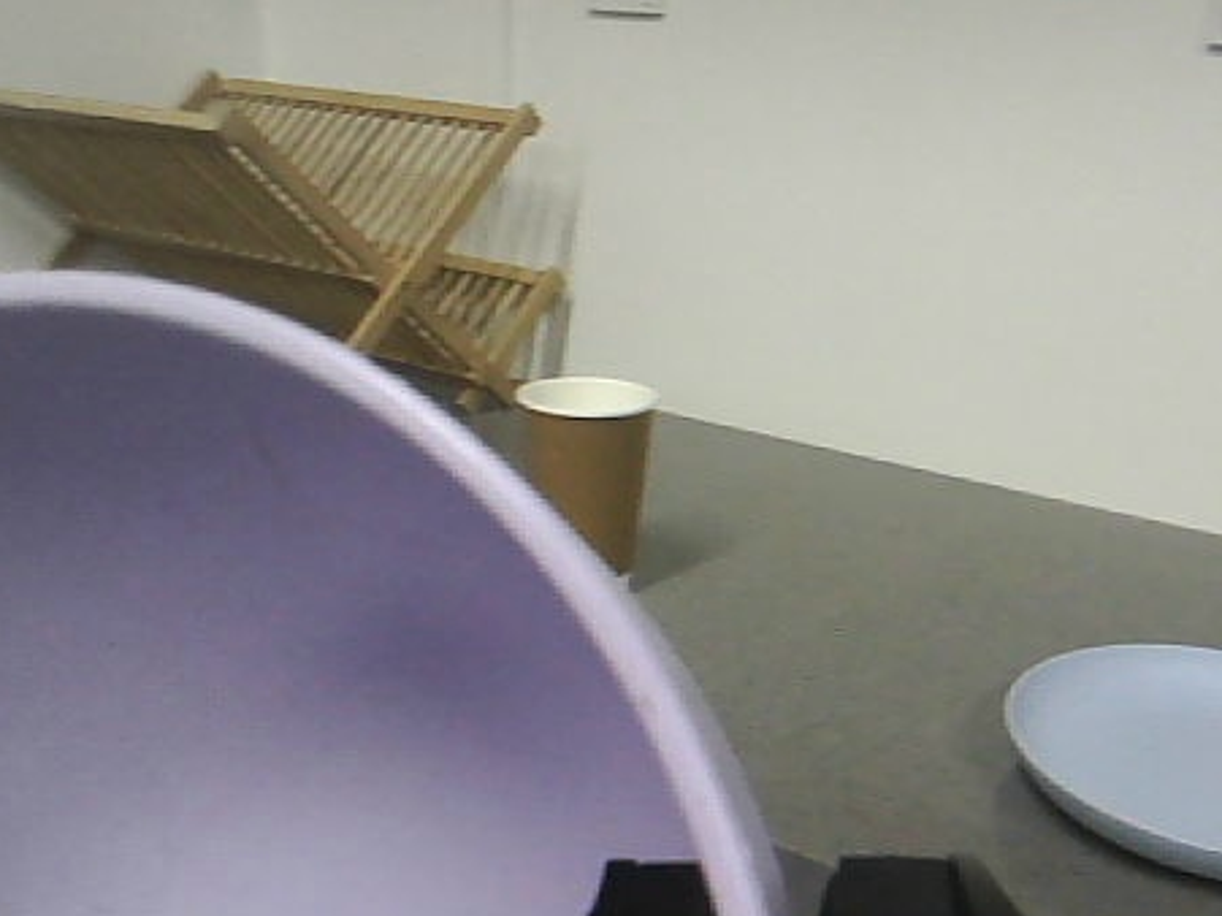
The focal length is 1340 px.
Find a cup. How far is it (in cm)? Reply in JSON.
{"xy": [589, 424], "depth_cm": 81.5}
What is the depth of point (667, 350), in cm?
135.9
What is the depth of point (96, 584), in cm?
13.8
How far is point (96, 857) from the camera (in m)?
0.149
